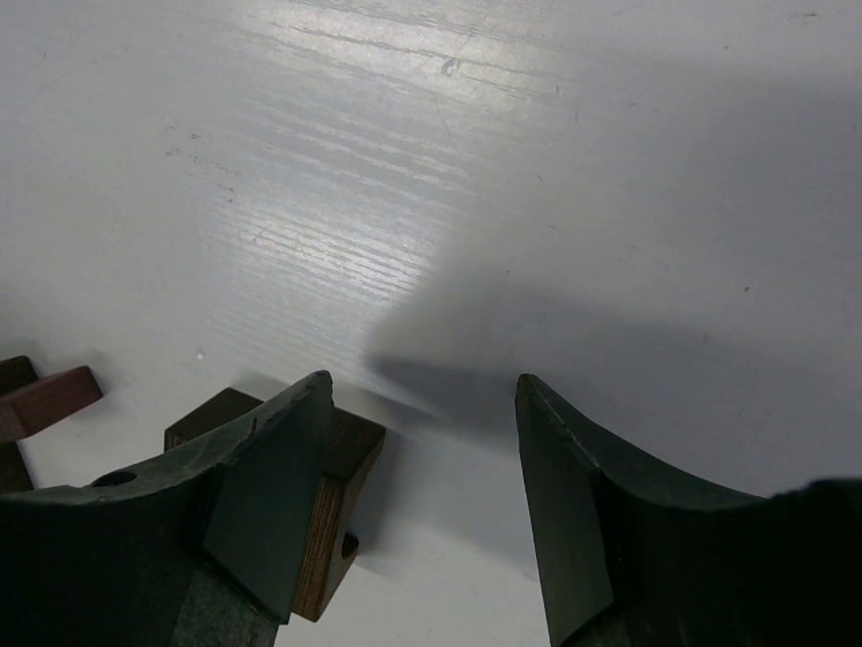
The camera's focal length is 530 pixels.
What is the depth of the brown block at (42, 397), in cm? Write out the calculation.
True size ≈ 1.5 cm
Edge pixels: (36, 382), (53, 423)
Size in pixels = √((53 − 36)² + (423 − 382)²) = 44 px
Depth = focal length × true size ÷ size in pixels = 530 × 1.5 ÷ 44 = 18.1 cm
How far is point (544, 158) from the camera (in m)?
0.13
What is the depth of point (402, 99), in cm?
13.1
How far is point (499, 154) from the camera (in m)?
0.13
